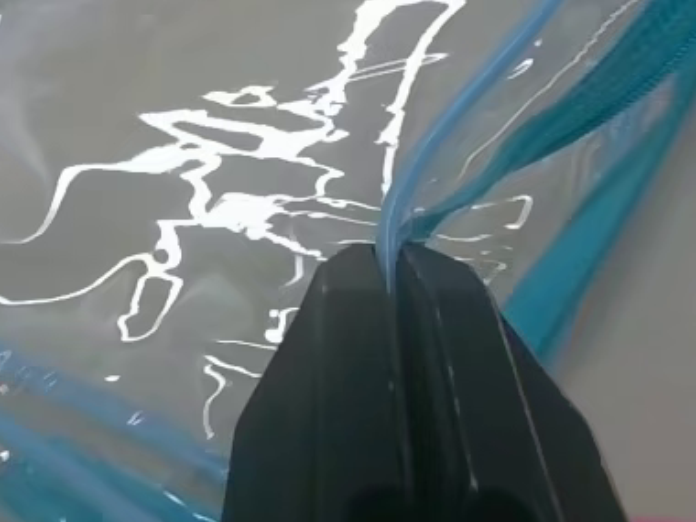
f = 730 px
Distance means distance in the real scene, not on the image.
Distance of the spot at (354, 369) relative to the spot at (449, 297)?
1.4 cm
Quick one: depth of the spot at (440, 424)?
6.4 cm
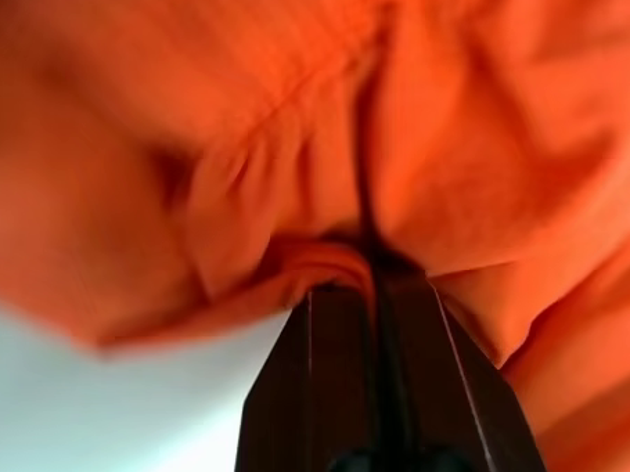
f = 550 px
Distance of the spot at (477, 205) relative to the spot at (607, 0)?
3.2 cm
Quick one: depth of the spot at (369, 345)?
6.9 cm
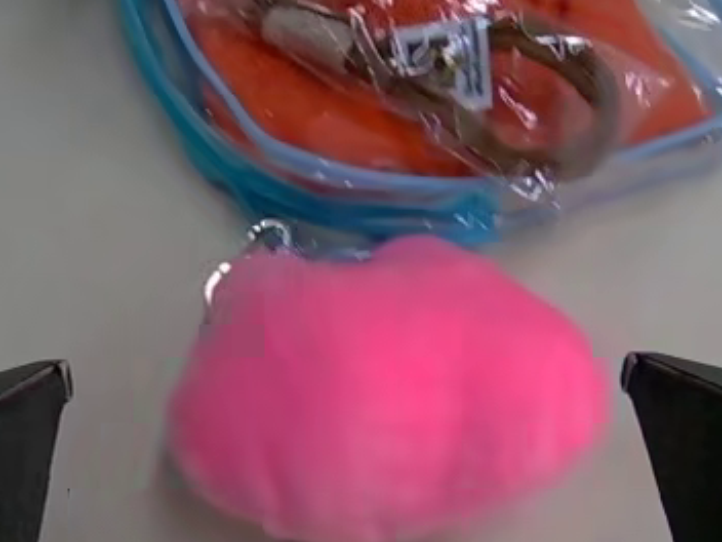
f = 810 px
Distance of the spot at (195, 479) relative to the spot at (413, 167)?
11.4 cm
Quick one: depth of the spot at (413, 167)?
23.8 cm
